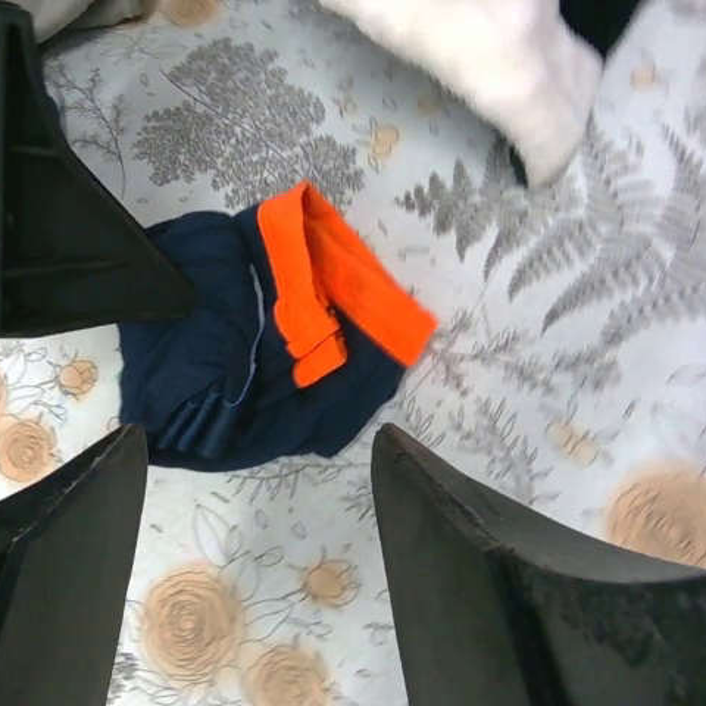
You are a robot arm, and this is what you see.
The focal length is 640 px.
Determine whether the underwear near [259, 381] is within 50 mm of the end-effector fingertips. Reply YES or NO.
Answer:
NO
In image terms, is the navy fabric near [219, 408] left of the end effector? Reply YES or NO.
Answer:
YES
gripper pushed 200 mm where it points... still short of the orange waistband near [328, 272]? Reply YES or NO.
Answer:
NO
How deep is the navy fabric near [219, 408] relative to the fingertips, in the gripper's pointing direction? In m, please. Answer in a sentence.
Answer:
Counting only the direction the gripper points, the navy fabric near [219, 408] is ahead of the jaw tips by 0.054 m.
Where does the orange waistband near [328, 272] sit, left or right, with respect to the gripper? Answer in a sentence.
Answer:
To grasp the orange waistband near [328, 272], the jaws have to slide right.
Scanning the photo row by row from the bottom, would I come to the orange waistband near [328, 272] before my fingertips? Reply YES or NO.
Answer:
NO.
